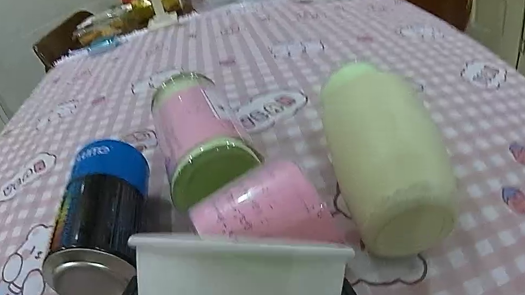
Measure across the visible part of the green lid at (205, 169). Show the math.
Physical size ≈ 5.6 cm
Endpoints: (171, 191), (246, 144)
Apparent size = sqrt((246 - 171)^2 + (191 - 144)^2) = 89 px
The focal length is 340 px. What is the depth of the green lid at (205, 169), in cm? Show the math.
Depth = focal length * physical size / apparent size = 340 * 5.6 / 89 = 21.4 cm
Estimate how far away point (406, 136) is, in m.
0.171
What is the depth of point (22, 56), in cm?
114.3
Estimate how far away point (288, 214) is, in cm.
16.3
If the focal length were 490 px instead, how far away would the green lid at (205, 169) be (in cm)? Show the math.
Depth = focal length * physical size / apparent size = 490 * 5.6 / 89 = 30.8 cm
